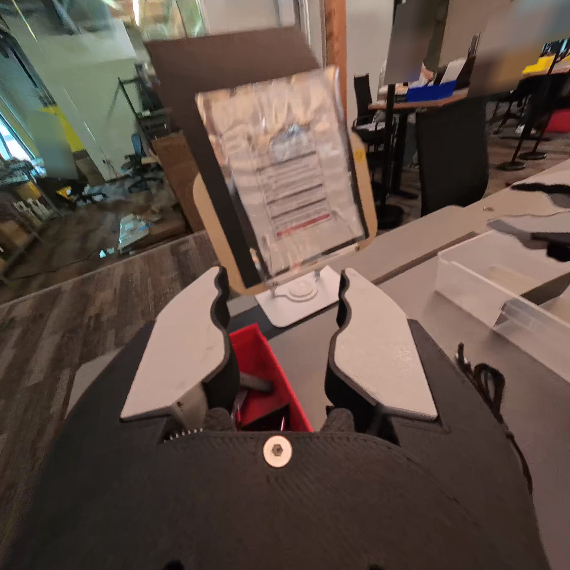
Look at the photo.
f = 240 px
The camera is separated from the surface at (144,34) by 370 cm.
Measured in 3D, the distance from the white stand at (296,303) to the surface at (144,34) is 547 cm.
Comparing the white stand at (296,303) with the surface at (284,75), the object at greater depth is the white stand at (296,303).
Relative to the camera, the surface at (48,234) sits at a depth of 368 cm.
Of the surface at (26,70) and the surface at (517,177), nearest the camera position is the surface at (517,177).
